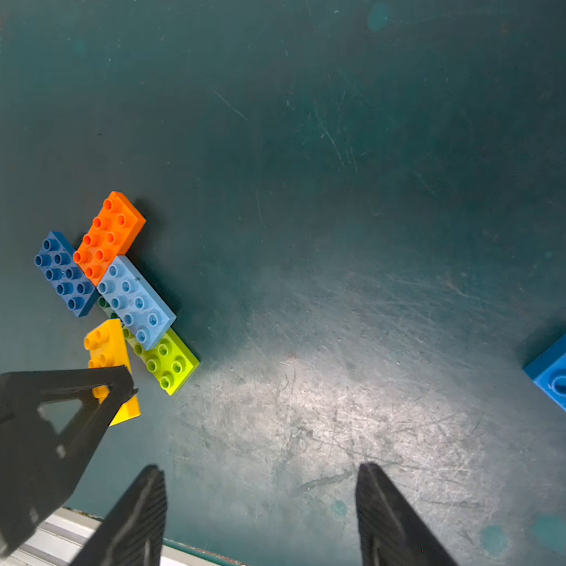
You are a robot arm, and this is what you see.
> How much should the hand move in the plane at right angles to the fingers to point right at the orange brick at (115, 228)? No need to be exact. Reply in plain English.
That's 0.10 meters left and 0.00 meters up.
> How much more forward travel do the fingers need to be level with the orange brick at (115, 228)? No need to be exact. Reply in plain English.
Still 0.20 meters.
